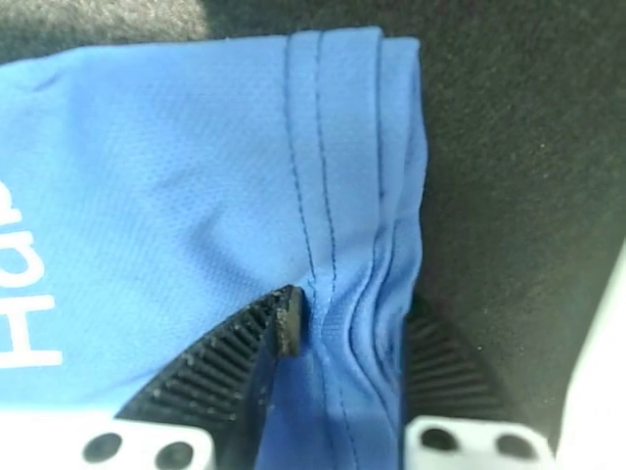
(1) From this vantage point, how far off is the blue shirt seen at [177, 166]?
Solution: Maybe 10.7 centimeters.
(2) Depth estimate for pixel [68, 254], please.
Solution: Estimated at 11.7 centimeters.
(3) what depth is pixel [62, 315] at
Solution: I'd estimate 12.3 centimeters.
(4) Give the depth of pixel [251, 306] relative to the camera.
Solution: Approximately 11.4 centimeters.
